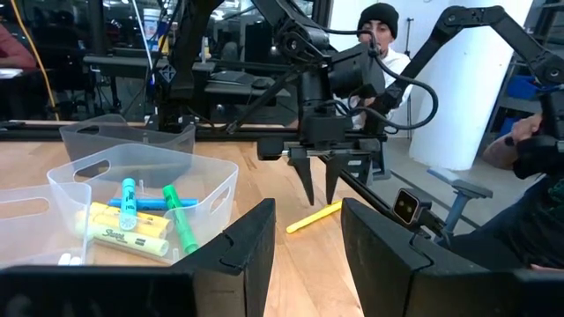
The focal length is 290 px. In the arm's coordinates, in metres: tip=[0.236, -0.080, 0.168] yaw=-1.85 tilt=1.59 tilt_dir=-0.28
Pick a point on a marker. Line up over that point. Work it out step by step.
Marker: pixel (314, 216)
Where the gripper would land: below the picture
Gap right in the picture: about 0.054 m
Gap up in the picture: about 0.297 m
Picture right, in the arm's axes = (cos(yaw), sin(yaw)) = (cos(-1.85), sin(-1.85)) = (-0.276, -0.961)
Picture up, in the arm's axes = (-sin(yaw), cos(yaw)) = (0.961, -0.276)
Move = gap right * picture right + gap up * picture up = 0.054 * (-0.276, -0.961) + 0.297 * (0.961, -0.276) = (0.271, -0.134) m
New position = tip + move = (0.236, -0.080) + (0.271, -0.134) = (0.507, -0.214) m
Length of the move = sqrt(0.271^2 + (-0.134)^2) = 0.302 m
Lined up before moving (within 0.02 m)? 0.302 >= 0.02, so no
